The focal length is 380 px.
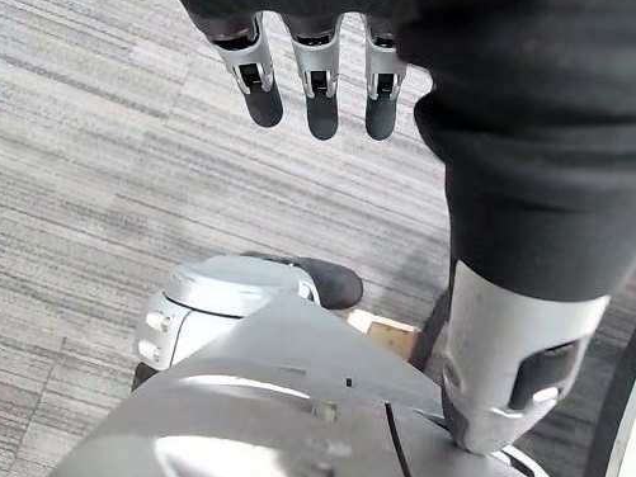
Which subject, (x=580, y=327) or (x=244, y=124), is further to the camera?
(x=244, y=124)

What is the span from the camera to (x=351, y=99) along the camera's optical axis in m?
0.583

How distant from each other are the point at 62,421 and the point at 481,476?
0.603 meters

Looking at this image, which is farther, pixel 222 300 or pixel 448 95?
pixel 222 300

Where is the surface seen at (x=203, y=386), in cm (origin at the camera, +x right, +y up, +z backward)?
(-3.3, -4.3, -11.9)

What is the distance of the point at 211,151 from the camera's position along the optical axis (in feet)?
1.867

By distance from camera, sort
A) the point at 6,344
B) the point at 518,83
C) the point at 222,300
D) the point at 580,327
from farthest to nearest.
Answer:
the point at 6,344, the point at 222,300, the point at 580,327, the point at 518,83

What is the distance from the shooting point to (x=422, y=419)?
119 mm

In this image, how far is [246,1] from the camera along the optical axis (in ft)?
0.283

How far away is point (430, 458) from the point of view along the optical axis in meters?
0.101

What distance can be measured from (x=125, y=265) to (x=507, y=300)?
22.48 inches

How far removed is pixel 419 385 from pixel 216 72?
0.558 m

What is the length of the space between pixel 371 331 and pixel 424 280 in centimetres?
10.8

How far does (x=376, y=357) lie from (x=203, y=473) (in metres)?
0.103

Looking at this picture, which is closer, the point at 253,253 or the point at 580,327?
the point at 580,327

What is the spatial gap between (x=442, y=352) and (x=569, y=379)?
1.665 ft

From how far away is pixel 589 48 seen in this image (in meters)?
0.040

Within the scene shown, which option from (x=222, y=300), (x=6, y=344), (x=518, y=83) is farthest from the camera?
(x=6, y=344)

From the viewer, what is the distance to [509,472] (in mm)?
100

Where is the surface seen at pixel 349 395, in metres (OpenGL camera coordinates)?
(0.011, -0.051, -0.127)

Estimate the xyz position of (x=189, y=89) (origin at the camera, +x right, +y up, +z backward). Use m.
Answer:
(-0.183, 0.217, -0.577)

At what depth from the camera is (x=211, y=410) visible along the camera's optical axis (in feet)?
0.347

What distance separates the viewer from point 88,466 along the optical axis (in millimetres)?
88
